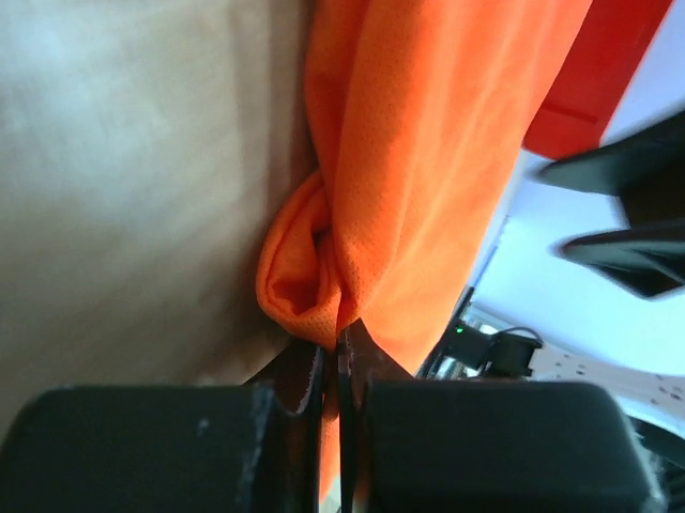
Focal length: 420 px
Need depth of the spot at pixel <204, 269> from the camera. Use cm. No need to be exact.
10 centimeters.

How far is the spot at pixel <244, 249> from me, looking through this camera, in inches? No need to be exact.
4 inches.

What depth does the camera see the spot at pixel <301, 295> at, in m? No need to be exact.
0.12 meters.

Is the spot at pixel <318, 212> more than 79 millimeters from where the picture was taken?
Yep.

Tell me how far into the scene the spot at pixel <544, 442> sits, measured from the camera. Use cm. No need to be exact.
3 centimeters.

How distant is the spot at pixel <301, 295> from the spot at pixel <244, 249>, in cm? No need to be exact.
2 centimeters.

